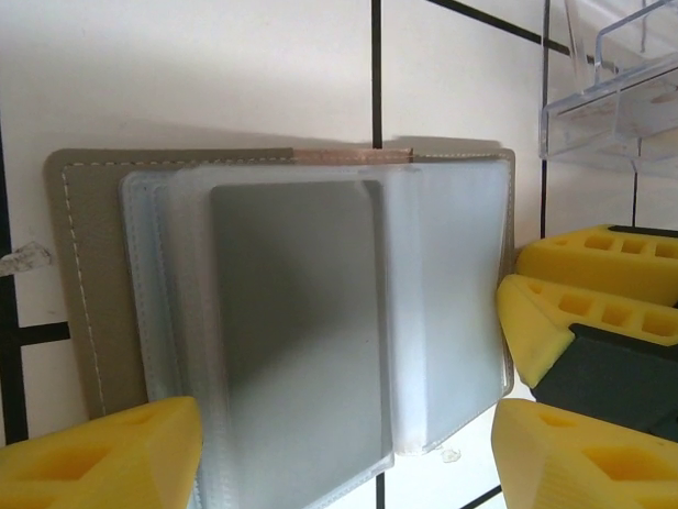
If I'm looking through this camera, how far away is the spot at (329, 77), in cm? 12.9 cm
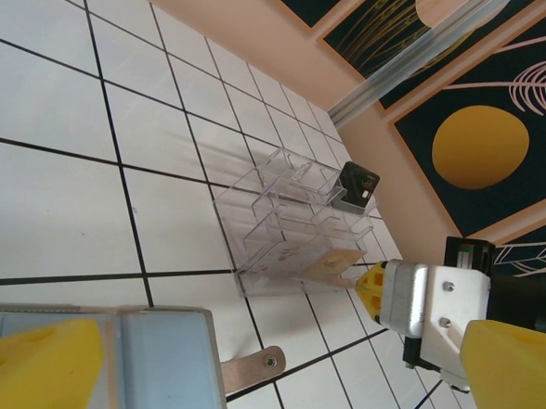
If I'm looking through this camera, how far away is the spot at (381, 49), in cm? 80.0 cm
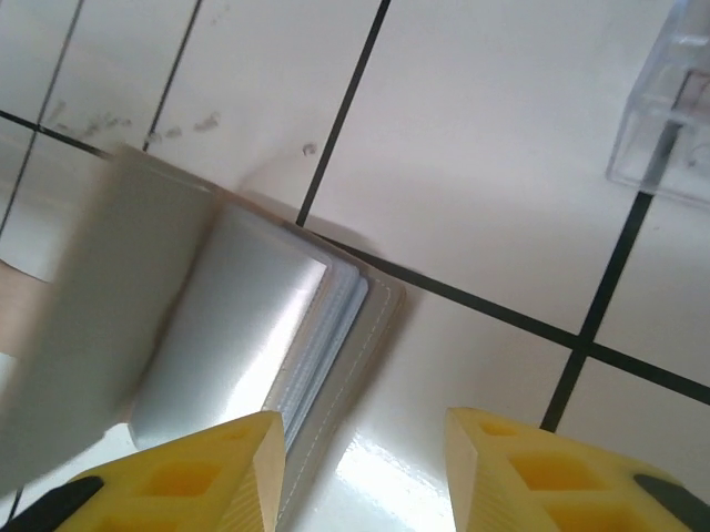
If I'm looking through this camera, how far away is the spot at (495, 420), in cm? 8.3 cm
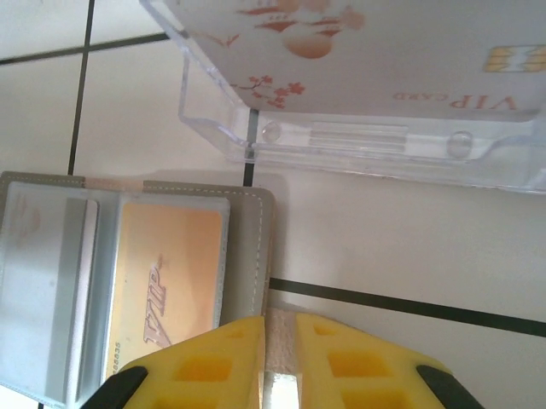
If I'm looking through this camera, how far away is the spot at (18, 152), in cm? 18.4 cm
